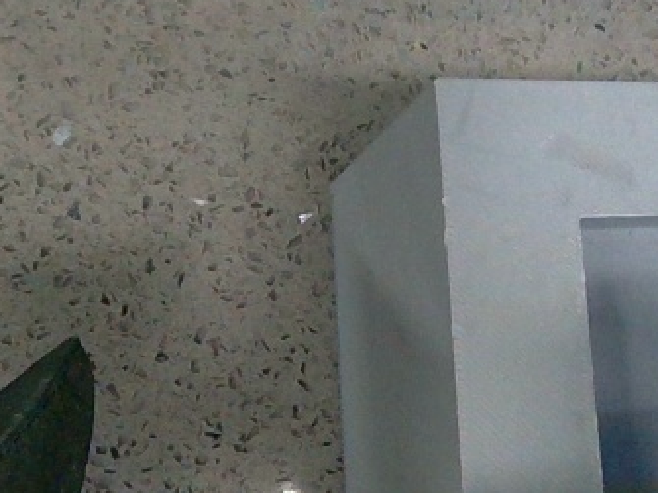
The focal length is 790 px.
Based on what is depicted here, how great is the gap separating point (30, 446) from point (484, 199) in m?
0.063

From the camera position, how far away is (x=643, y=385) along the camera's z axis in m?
0.124

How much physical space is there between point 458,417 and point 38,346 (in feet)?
0.337

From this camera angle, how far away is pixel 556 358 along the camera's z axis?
104 mm

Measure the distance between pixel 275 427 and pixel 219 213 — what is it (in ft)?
0.162

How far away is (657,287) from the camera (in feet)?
0.411

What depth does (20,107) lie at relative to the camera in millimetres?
172

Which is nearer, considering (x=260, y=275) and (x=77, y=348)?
(x=77, y=348)

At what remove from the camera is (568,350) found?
105 millimetres

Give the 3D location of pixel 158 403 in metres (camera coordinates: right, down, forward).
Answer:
(-0.037, 0.034, 0.171)

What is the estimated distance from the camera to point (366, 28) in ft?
0.622

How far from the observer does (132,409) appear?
0.170 metres

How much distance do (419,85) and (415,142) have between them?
7.9 centimetres

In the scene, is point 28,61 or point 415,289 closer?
point 415,289

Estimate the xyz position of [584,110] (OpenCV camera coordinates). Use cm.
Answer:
(3.6, -1.9, 10.9)

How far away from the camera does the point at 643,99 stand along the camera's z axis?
111 mm

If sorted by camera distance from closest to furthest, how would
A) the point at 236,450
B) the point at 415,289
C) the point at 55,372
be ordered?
the point at 55,372, the point at 415,289, the point at 236,450

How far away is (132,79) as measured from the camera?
17.8 cm

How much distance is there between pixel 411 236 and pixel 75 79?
0.096m

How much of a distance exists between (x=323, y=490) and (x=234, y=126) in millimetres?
84

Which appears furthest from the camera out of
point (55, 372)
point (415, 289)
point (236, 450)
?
point (236, 450)

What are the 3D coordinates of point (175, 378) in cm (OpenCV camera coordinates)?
(-3.3, 2.9, 17.2)
